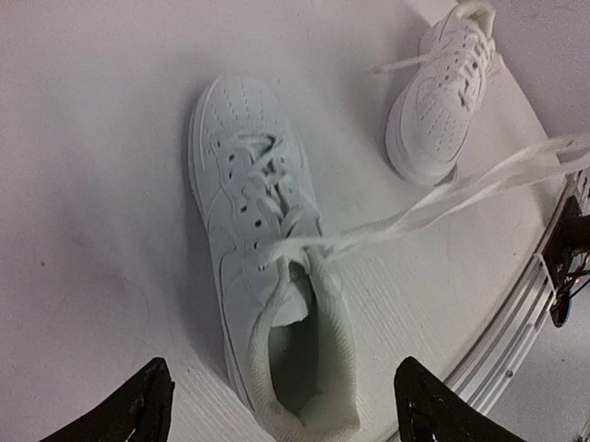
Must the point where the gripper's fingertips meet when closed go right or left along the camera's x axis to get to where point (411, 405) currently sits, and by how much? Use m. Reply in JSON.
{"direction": "right", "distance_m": 0.038}

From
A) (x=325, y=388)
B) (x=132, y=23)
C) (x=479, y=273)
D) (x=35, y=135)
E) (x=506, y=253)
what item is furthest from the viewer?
(x=506, y=253)

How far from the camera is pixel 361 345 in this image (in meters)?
0.271

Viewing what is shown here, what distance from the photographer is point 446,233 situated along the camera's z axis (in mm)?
326

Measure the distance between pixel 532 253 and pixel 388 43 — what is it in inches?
14.81

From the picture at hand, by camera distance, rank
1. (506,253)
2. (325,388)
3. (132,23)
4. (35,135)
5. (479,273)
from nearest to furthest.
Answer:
(325,388) < (35,135) < (132,23) < (479,273) < (506,253)

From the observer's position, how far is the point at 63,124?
230 mm

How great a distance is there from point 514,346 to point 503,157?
0.900 feet

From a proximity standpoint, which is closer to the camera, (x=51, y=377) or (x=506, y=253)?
(x=51, y=377)

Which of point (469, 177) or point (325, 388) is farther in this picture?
point (469, 177)

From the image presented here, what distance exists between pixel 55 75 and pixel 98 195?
14.3 centimetres

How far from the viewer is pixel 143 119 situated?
0.832 ft

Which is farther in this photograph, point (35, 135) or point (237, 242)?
point (35, 135)

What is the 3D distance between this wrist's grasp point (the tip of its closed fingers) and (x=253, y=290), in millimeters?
70

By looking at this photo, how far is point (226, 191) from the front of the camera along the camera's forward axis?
0.193 metres

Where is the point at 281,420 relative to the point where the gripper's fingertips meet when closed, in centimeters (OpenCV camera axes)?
(-0.3, 6.0, 5.2)

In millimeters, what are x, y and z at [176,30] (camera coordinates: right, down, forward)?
(-117, -196, 280)

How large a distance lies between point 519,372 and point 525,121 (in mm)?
426

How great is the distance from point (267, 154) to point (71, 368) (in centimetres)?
23.4

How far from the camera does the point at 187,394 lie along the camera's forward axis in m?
0.219

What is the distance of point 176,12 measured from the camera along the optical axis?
0.284 m

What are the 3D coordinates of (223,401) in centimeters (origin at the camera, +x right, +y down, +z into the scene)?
(-5.3, 15.5, 22.6)

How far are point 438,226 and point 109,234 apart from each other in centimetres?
32.8

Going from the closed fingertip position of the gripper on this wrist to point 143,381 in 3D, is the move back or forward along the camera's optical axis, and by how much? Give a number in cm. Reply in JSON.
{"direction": "back", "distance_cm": 2.0}

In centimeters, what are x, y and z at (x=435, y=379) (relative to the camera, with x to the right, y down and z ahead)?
(4.3, 4.7, 7.5)

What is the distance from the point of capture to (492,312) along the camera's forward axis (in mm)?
330

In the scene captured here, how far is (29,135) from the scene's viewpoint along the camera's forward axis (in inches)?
8.58
